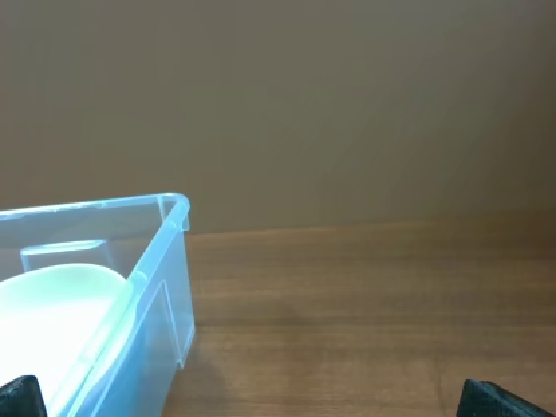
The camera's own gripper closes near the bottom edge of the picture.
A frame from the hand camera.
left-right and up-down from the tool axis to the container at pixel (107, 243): 15.1 cm to the left; 10.5 cm down.
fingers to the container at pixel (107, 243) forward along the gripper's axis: 30.6 cm.
